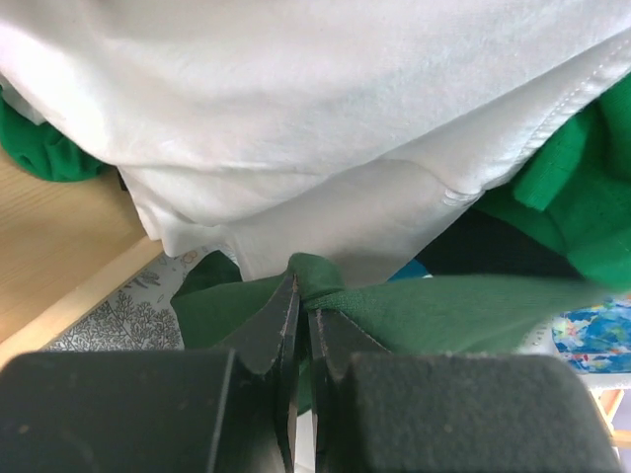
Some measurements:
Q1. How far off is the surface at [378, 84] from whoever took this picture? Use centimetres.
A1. That's 11.5 centimetres.

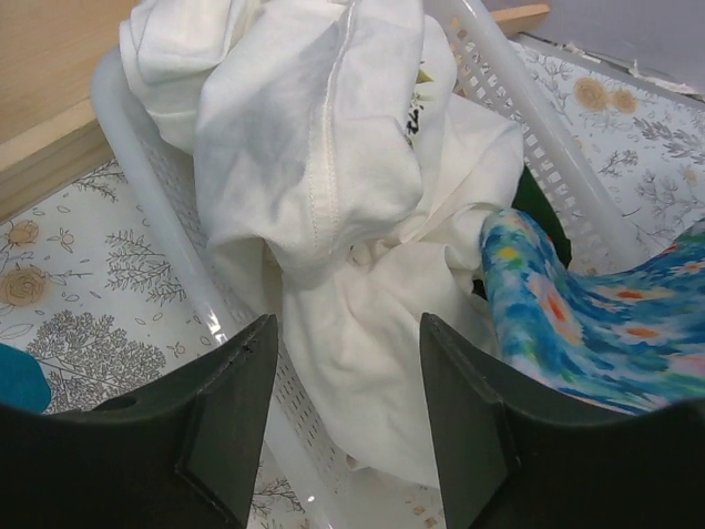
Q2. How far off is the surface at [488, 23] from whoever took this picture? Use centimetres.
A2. That's 30.6 centimetres.

